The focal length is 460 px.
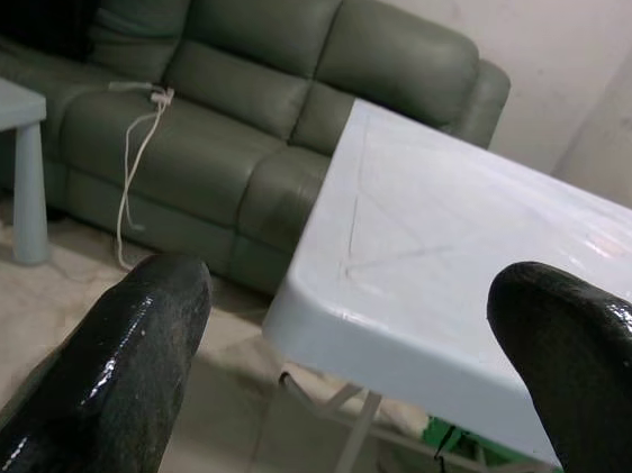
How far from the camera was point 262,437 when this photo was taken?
3.254ft

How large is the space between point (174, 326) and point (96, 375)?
2.0cm

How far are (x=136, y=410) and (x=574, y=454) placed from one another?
71mm

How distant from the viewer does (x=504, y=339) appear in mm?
98

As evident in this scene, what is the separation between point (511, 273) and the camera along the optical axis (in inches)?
3.84

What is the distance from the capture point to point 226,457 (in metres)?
0.924

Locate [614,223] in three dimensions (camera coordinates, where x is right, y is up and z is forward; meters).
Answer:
(0.500, 0.022, 0.756)

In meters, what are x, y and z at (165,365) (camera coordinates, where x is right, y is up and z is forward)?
(-0.025, -0.021, 0.075)

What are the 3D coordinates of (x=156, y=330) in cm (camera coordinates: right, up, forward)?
(-2.5, -1.5, 7.1)

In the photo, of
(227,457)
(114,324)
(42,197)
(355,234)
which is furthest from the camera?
(42,197)

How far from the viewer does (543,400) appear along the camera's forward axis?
84 millimetres

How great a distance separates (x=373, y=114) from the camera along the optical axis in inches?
30.94

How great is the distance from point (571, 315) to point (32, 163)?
1.218m

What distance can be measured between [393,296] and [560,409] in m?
0.201

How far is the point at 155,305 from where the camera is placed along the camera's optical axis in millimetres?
73

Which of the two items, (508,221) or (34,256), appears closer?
(508,221)

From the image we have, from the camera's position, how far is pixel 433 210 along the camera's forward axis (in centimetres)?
46.7

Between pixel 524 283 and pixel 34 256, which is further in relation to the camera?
pixel 34 256

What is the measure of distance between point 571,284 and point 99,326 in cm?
8.1

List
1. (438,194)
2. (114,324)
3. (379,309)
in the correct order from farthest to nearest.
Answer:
1. (438,194)
2. (379,309)
3. (114,324)

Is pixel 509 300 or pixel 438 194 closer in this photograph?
pixel 509 300

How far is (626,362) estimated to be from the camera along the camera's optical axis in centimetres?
6.5

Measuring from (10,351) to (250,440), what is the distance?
541 millimetres
